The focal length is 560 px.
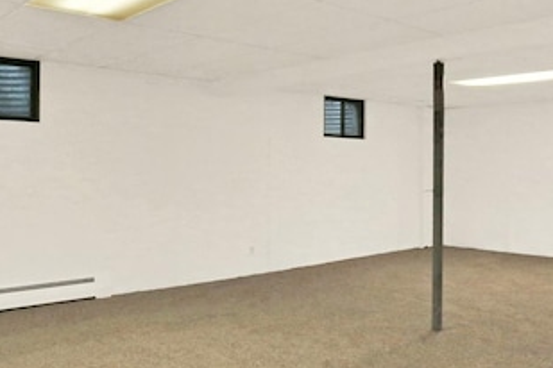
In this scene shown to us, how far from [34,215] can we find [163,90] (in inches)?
76.6

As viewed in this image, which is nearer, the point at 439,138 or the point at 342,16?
the point at 342,16

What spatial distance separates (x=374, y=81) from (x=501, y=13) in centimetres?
321

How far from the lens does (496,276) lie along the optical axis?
709 cm

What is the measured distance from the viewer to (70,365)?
423 cm

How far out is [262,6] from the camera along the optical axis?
370cm

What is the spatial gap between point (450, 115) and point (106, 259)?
21.1 ft

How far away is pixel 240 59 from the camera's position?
218 inches

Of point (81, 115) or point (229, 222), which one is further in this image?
point (229, 222)

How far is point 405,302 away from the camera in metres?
5.81

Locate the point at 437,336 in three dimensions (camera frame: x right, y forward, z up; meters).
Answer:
(1.35, 4.62, -1.27)

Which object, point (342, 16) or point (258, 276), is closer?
point (342, 16)

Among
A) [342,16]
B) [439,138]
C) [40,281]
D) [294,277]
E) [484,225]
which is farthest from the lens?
[484,225]

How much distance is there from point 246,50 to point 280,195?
3.11 meters

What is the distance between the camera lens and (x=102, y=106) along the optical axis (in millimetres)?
6375

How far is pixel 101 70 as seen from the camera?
20.9 feet

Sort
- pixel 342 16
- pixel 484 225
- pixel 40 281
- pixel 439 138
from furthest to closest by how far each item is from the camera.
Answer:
pixel 484 225, pixel 40 281, pixel 439 138, pixel 342 16

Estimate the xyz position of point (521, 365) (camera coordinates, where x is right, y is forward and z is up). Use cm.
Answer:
(174, 389, -129)

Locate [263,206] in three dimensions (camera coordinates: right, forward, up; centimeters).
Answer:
(-14, 769, -29)

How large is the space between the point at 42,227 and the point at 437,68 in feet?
13.9

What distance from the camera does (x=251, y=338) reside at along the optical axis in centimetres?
474

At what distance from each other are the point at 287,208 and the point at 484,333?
12.3 feet

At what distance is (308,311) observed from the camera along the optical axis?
5.56 metres
